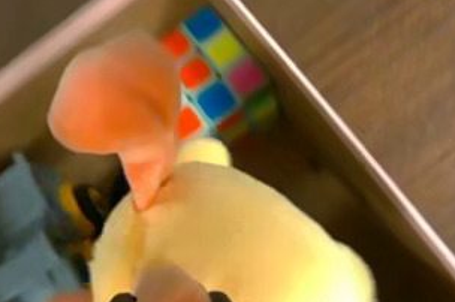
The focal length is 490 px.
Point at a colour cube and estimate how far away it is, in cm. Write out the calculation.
Position in the image: (228, 102)
Endpoints: (191, 16), (234, 137)
Apparent size = sqrt((234 - 191)^2 + (137 - 16)^2) = 128 px
Actual size: about 6.6 cm
Distance = focal length * actual size / apparent size = 490 * 6.6 / 128 = 25.3 cm
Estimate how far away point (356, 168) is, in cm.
18.1
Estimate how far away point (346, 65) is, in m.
0.282
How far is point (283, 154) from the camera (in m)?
0.275
